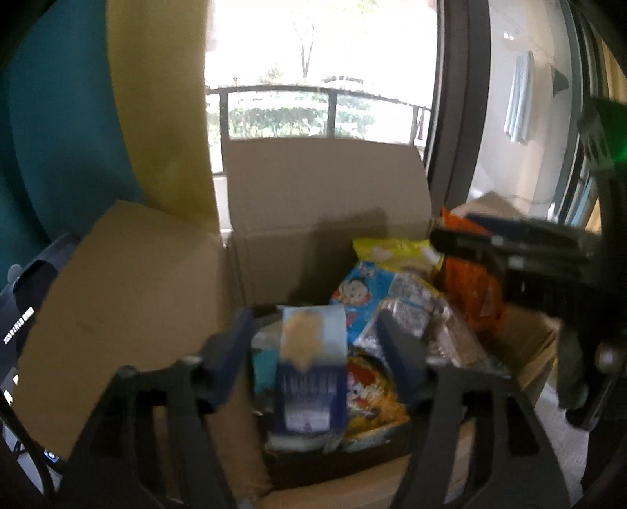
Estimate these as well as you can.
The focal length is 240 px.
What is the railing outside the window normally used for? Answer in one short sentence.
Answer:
It keeps people from falling over the edge.
The yellow-red cartoon bag at (x=371, y=391) and the surface at (x=327, y=59): how much farther off is the second one, in mm? Tell me briefly.
Answer:
The gap is 1098 mm.
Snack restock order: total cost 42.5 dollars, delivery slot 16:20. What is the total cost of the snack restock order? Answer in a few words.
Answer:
42.5 dollars
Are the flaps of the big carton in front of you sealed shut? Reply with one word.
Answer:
No
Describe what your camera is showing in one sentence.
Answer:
Dark gripper fingers are in front of an open cardboard box holding colorful packages, with a blue and yellow curtain and a bright window behind it.
